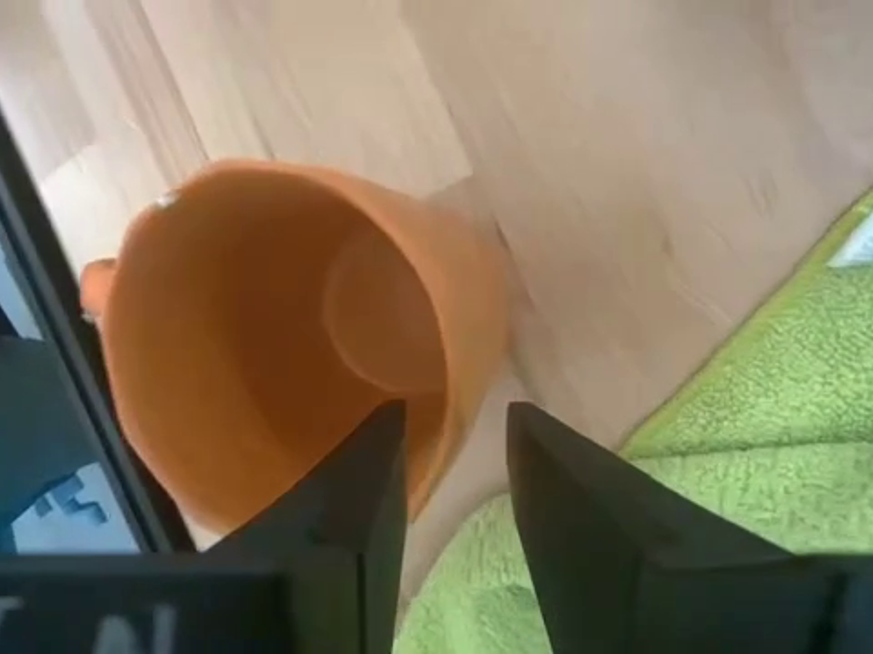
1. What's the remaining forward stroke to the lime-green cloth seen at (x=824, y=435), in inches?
approx. 2.1 in
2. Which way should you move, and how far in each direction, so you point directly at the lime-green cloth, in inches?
right by 4.3 in, then down by 1.3 in
